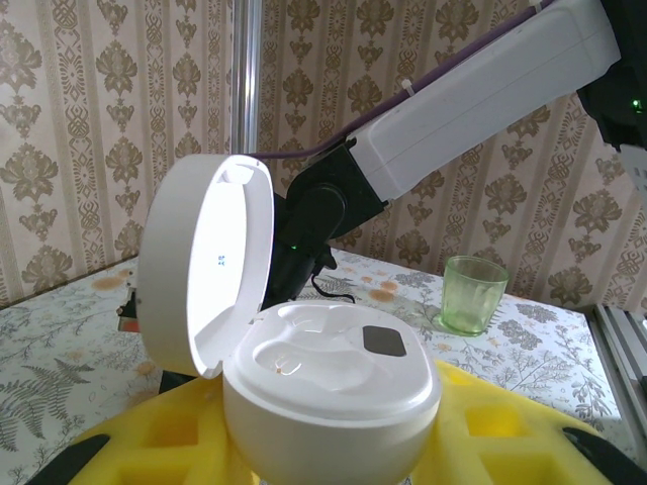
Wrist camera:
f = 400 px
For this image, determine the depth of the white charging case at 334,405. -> roughly 2.2 inches
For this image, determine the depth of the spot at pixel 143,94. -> roughly 24.4 inches
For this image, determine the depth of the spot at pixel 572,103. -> roughly 23.8 inches
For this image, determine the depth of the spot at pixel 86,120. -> roughly 21.5 inches
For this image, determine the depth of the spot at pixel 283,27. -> roughly 30.0 inches
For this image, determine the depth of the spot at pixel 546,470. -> roughly 2.2 inches
